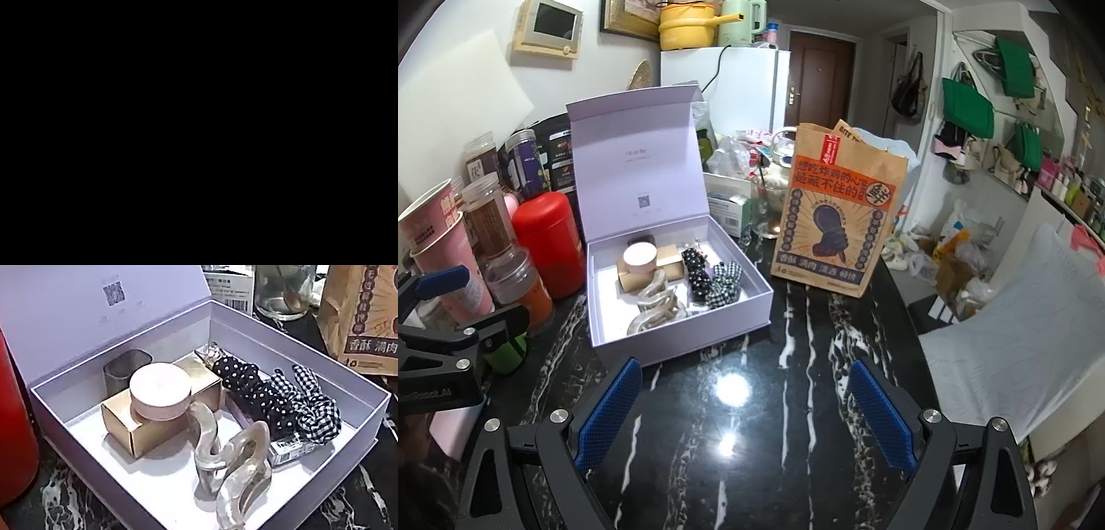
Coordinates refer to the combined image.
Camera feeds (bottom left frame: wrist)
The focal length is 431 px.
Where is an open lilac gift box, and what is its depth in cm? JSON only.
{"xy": [343, 448], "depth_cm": 29.3}
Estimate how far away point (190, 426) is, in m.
0.383
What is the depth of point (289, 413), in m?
0.342
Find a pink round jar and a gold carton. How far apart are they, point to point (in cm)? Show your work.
Pink round jar: pixel (160, 391), depth ≈ 33.9 cm
Gold carton: pixel (129, 424), depth ≈ 34.2 cm
Difference in the image plane ≈ 3.7 cm
Depth difference = 34.2 − 33.9 = 0.3 cm
Straight-line distance = √(difference in the image plane² + depth difference²) = √(3.7² + 0.3²) = 3.7 cm
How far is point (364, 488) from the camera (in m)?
0.330
